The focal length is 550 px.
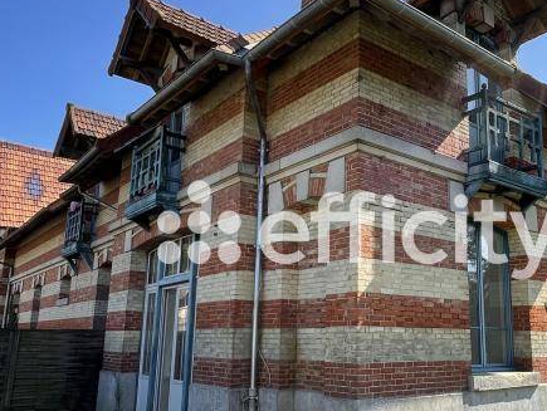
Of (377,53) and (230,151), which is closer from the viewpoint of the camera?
(377,53)

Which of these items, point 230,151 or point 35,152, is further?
point 35,152

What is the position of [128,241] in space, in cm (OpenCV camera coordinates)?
(-248, 68, 1030)

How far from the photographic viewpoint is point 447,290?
634 centimetres

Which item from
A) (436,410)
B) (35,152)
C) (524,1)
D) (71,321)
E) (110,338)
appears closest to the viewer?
(436,410)

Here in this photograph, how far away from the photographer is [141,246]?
9928 mm

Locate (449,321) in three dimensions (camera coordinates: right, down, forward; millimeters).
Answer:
(2145, 1396, 6269)

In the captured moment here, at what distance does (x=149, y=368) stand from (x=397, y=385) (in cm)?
512

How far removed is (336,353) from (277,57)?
416 centimetres

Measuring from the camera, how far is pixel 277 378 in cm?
656

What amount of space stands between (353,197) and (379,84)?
57.8 inches

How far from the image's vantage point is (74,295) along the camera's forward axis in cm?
1345

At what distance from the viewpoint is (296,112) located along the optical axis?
7340 mm

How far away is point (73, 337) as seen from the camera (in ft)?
38.3

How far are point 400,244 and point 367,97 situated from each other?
176 cm

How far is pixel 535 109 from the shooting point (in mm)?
8147

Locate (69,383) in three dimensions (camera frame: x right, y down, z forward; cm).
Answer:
(-390, 355, 1141)

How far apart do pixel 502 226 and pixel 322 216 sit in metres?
3.05

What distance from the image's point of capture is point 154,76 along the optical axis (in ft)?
37.1

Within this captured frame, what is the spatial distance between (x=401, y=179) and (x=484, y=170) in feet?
4.14

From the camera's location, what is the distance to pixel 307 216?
6.97 m

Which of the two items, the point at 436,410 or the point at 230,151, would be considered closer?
the point at 436,410

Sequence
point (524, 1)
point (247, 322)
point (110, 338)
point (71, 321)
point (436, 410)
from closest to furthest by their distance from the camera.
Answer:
point (436, 410) < point (247, 322) < point (524, 1) < point (110, 338) < point (71, 321)
